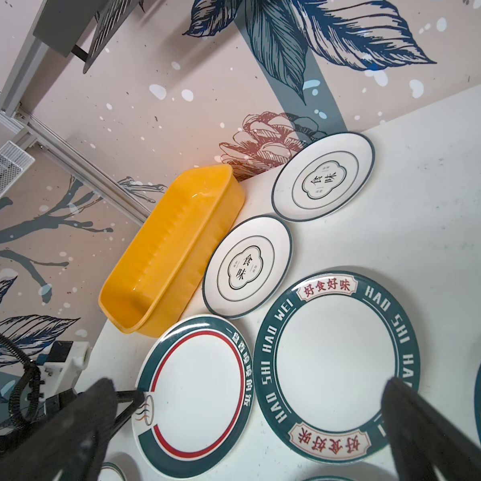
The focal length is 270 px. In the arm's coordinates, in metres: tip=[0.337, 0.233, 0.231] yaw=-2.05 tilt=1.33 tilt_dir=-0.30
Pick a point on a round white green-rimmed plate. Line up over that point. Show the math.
Round white green-rimmed plate: at (195, 376)
Spot straight below the gripper: (406, 469)
Offset right in the picture ≈ -0.242 m
Offset up in the picture ≈ 0.120 m
Picture right, in the arm's axes = (cos(yaw), sin(yaw)) = (cos(-2.05), sin(-2.05)) = (-0.461, -0.887)
Picture up, in the arm's axes = (-sin(yaw), cos(yaw)) = (0.887, -0.461)
Move = offset right × picture right + offset up × picture up = -0.242 × (-0.461, -0.887) + 0.120 × (0.887, -0.461) = (0.218, 0.159) m
New position = tip + move = (0.337, 0.233) + (0.218, 0.159) = (0.555, 0.392) m
Distance to move = √(0.218² + 0.159²) = 0.270 m
Lined up before the move (within 0.02 m)? 0.270 ≥ 0.02, so no
